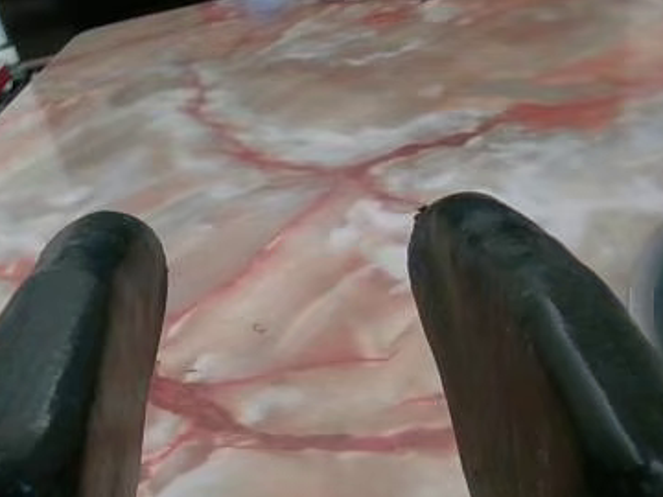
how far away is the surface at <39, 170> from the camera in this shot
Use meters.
0.489 m
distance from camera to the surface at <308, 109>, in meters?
0.499 m
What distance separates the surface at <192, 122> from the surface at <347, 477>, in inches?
13.8 in
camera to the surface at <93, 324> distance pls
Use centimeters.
6.6 cm
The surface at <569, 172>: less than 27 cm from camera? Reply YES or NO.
NO
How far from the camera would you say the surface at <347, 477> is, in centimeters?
21.9 cm
